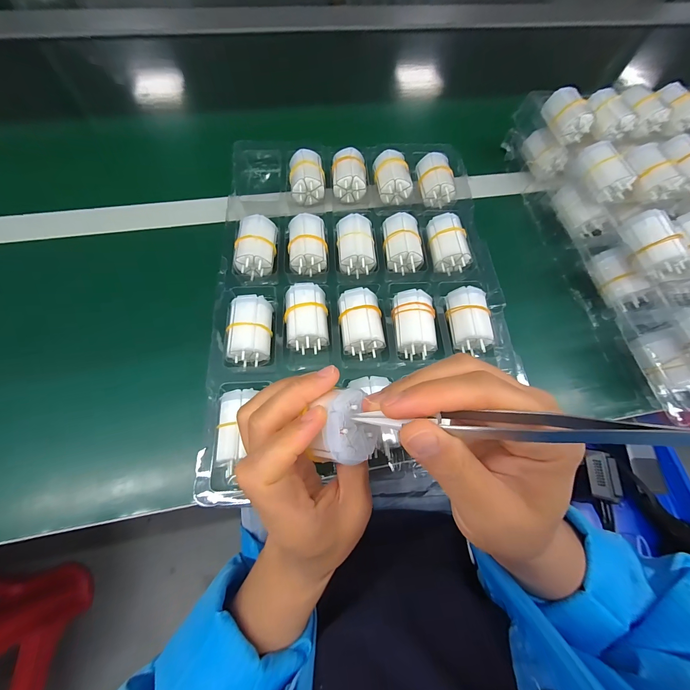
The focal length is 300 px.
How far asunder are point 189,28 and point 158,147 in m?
0.42

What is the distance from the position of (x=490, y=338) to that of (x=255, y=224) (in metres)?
0.26

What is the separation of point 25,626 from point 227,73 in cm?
182.5

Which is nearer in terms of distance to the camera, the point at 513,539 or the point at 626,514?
the point at 513,539

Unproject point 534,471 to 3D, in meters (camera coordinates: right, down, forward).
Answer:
(0.080, 0.053, 0.127)

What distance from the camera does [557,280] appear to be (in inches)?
13.87

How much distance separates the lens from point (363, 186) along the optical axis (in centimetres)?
34.8

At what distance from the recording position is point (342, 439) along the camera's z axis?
0.484 feet

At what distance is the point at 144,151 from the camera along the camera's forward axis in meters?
1.17

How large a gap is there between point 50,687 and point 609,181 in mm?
1225

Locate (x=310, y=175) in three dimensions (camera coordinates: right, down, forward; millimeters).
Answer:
(-39, -192, 341)

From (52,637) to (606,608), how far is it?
0.95 meters

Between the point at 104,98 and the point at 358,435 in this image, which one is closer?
the point at 358,435

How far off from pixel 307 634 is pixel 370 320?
0.781 ft

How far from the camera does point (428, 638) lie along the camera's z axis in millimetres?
185

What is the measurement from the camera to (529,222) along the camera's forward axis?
38.2 cm

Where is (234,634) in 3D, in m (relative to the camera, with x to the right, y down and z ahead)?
(-0.069, 0.182, 0.190)

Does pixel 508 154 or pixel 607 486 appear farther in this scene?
pixel 607 486

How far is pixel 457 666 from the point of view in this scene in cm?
16.7

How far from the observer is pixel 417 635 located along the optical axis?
18.8 cm

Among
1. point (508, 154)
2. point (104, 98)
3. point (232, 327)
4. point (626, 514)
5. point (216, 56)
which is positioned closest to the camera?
point (232, 327)

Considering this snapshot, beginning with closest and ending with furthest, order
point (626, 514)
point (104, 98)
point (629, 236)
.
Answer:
point (629, 236) → point (626, 514) → point (104, 98)

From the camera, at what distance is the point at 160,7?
39.07 inches
